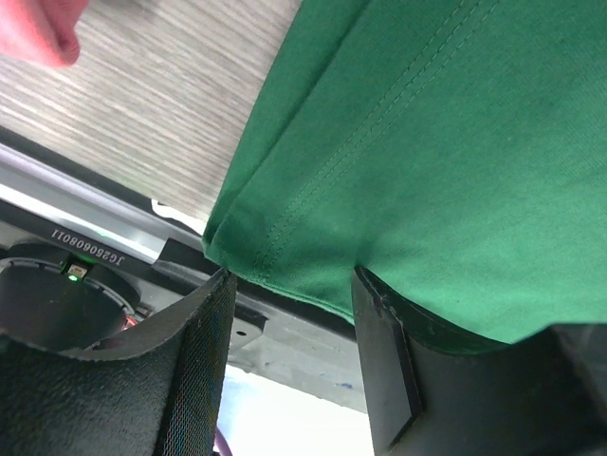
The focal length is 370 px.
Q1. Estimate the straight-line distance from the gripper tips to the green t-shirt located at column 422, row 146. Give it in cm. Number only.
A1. 7.0

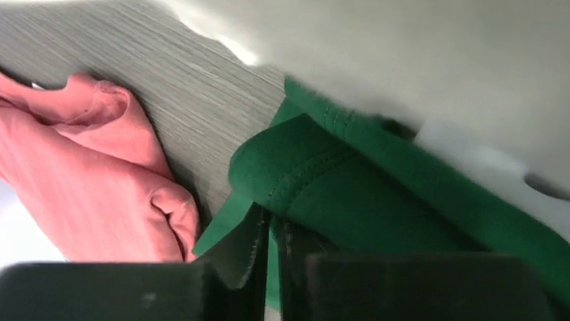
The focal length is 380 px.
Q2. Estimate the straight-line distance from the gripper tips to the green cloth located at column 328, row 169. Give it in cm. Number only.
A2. 3.9

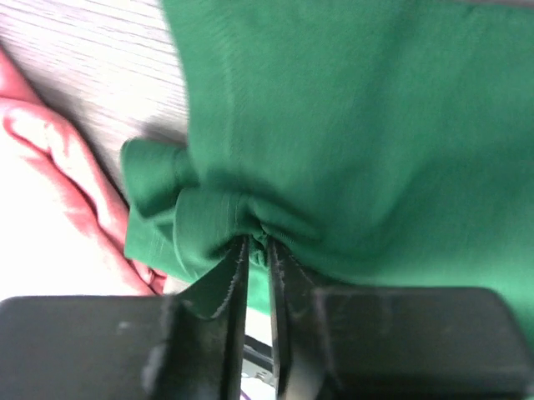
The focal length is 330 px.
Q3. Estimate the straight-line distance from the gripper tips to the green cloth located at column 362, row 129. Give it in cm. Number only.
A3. 6.9

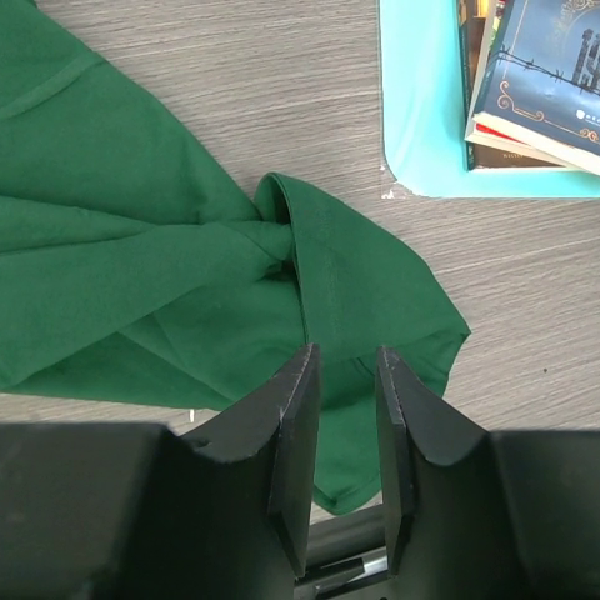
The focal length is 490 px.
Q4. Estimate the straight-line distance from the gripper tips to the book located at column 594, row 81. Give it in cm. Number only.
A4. 27.7

